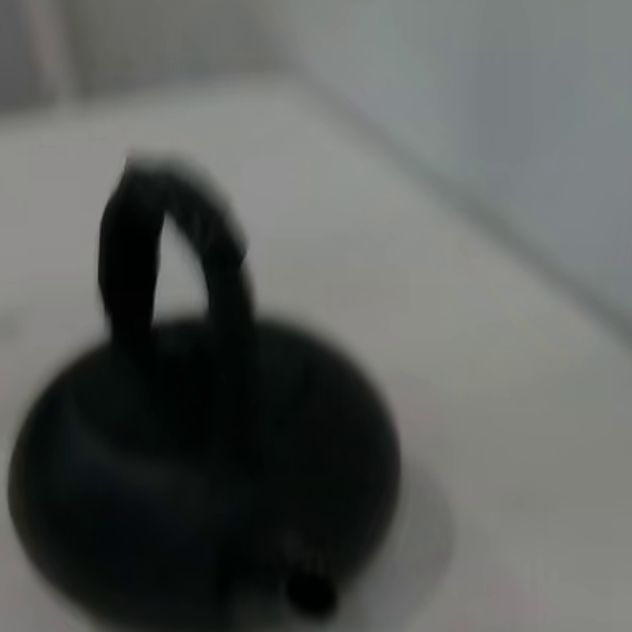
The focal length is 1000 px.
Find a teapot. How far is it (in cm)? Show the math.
Location: (206, 476)
Opposite edges: (67, 367), (397, 494)
Apparent size = sqrt((397 - 67)**2 + (494 - 367)**2) = 354 px
Actual size ~ 12.0 cm
Depth = focal length * actual size / apparent size = 1000 * 12.0 / 354 = 33.9 cm
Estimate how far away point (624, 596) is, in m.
0.376
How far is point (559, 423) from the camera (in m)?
0.459
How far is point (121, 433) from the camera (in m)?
0.316
